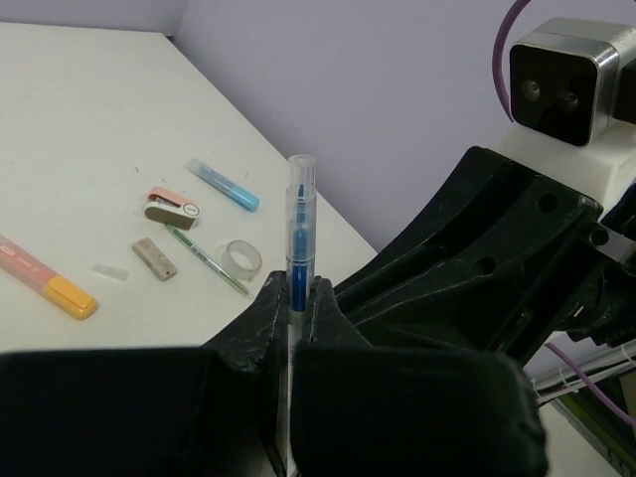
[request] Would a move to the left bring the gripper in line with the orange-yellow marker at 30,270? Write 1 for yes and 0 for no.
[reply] 1
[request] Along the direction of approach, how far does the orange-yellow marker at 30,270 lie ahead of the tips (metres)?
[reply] ~0.12 metres.
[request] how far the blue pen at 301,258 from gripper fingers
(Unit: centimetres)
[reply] ~2 centimetres.
